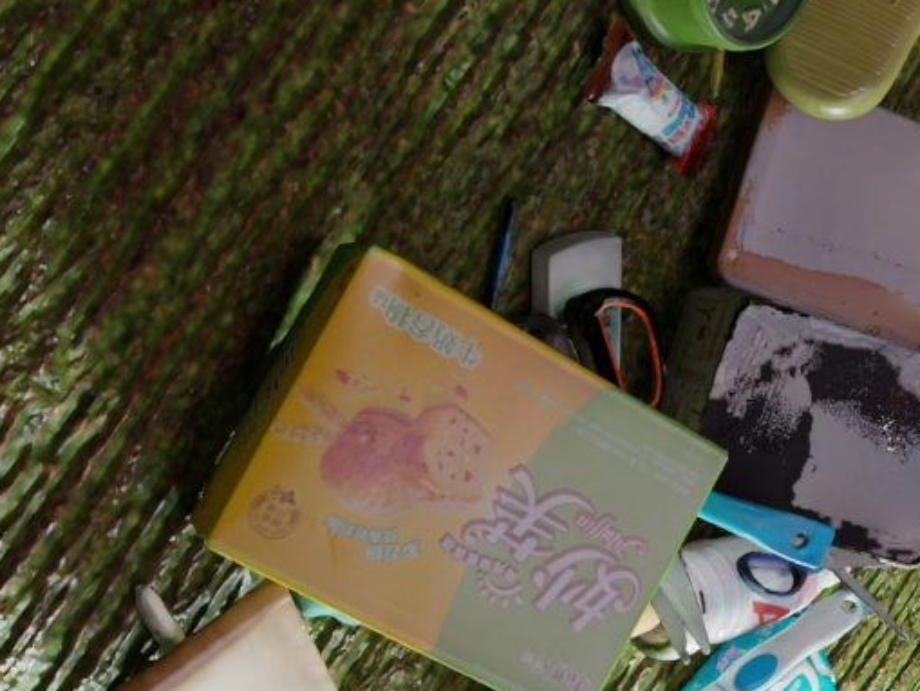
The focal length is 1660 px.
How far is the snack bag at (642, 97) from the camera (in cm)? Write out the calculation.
Endpoints: (599, 58), (709, 144)
Real size ≈ 7.6 cm
Apparent size = sqrt((709 - 599)^2 + (144 - 58)^2) = 140 px
Distance = focal length * real size / apparent size = 1660 * 7.6 / 140 = 90.1 cm
